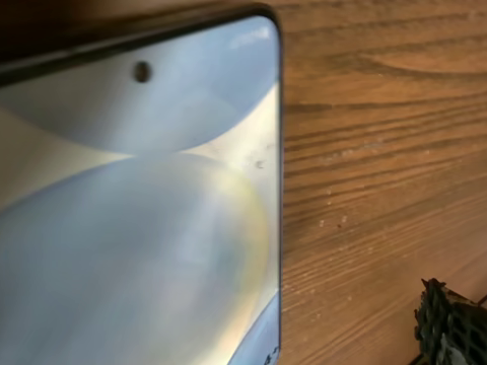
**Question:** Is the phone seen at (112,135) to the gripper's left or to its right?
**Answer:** left

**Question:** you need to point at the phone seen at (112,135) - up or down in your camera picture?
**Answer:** up

